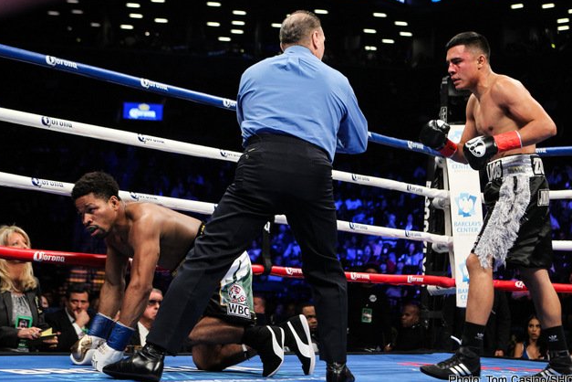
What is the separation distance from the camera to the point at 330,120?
6.80 feet

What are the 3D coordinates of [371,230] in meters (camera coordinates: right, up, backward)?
(0.38, -0.17, -3.16)

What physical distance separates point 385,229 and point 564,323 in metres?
5.05

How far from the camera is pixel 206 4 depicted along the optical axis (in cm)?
1703

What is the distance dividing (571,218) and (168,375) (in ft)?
34.3

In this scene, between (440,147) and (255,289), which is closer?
(440,147)

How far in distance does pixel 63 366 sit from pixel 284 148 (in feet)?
3.34

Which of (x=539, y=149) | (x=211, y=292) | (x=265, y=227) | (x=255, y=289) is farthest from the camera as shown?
(x=255, y=289)

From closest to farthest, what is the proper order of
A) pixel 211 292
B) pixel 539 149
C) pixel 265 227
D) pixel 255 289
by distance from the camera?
pixel 211 292
pixel 265 227
pixel 539 149
pixel 255 289

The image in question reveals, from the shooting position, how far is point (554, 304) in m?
2.52

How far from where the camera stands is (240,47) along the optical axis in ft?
52.7

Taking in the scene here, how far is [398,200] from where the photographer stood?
1387cm

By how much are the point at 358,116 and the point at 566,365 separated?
45.5 inches

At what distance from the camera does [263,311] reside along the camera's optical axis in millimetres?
5699

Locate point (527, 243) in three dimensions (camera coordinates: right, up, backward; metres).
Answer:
(0.84, -0.18, -2.50)

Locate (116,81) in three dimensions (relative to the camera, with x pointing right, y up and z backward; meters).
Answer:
(-0.62, 0.40, -2.63)

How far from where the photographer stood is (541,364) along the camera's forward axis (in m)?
3.35

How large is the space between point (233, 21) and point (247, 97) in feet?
51.8

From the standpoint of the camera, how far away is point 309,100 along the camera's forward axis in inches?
79.7

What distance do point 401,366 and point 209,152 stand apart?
112cm

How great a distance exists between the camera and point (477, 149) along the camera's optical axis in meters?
2.39

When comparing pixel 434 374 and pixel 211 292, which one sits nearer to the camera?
pixel 211 292

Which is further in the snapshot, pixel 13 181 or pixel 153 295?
pixel 153 295
